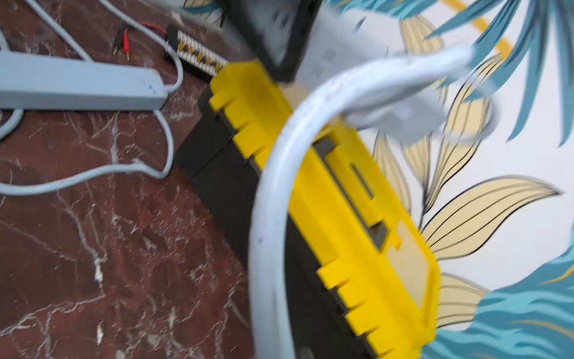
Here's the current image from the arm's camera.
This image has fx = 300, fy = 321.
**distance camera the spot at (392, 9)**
Around 56.1 cm.

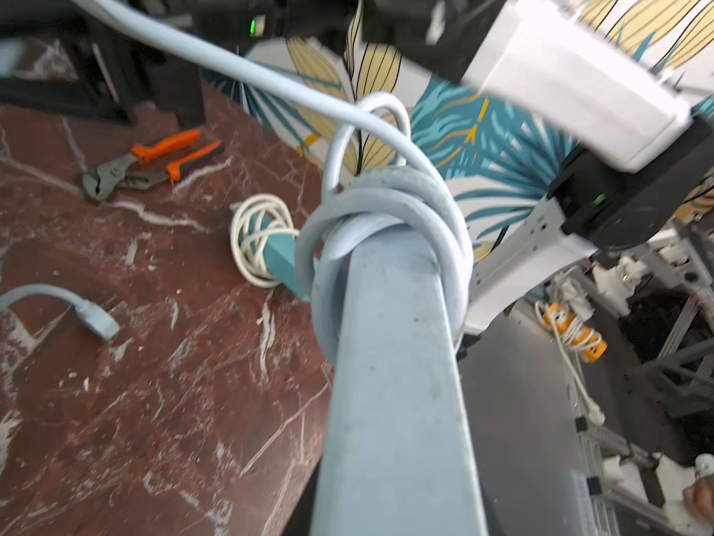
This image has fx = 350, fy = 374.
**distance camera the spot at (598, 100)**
Around 23.3 cm.

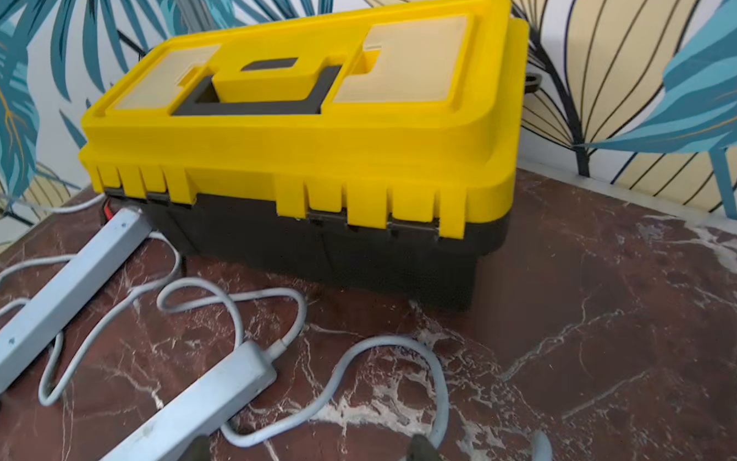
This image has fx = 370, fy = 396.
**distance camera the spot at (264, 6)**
Around 56.7 cm.

